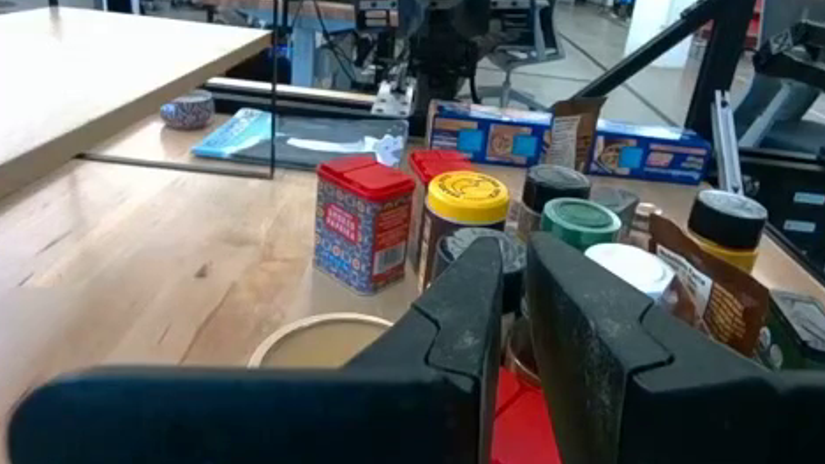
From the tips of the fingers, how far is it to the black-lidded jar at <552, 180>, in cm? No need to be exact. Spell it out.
twenty-seven centimetres
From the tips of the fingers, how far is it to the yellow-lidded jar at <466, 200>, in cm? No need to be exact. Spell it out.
twenty-one centimetres
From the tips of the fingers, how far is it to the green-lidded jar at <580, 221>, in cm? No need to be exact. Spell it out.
twenty-two centimetres
